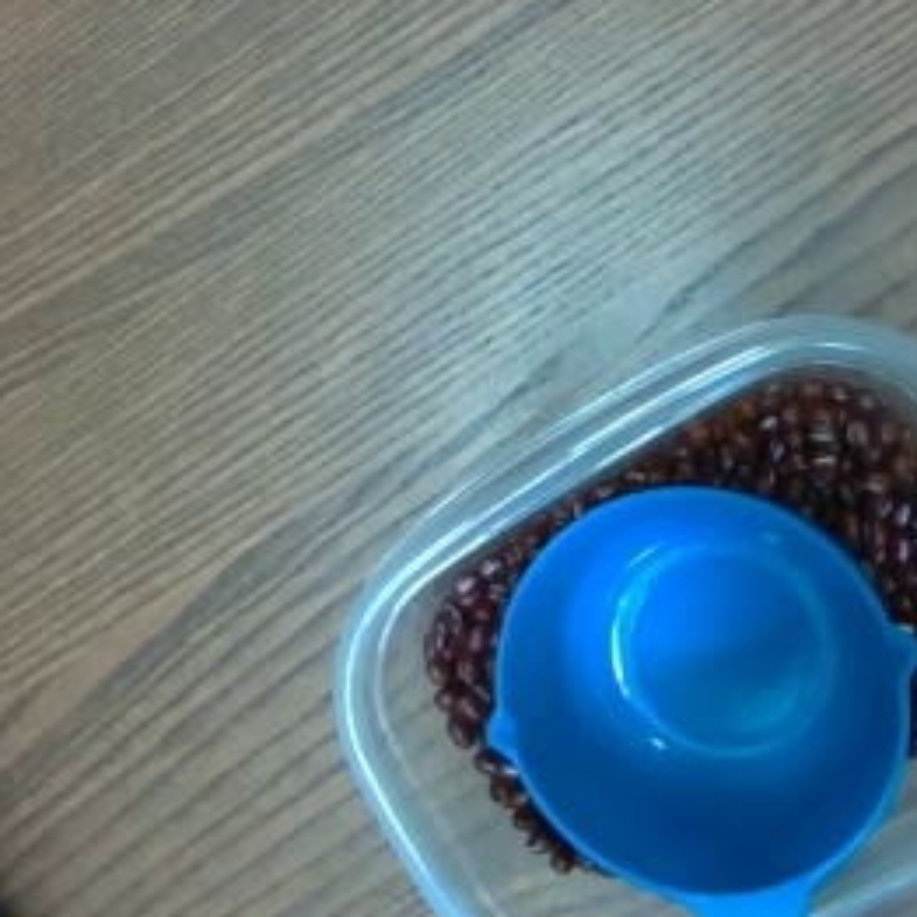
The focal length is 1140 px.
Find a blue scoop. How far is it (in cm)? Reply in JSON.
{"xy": [705, 649], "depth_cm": 27.2}
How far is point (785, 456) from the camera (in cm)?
25.1
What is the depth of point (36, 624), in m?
0.352
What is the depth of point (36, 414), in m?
0.351
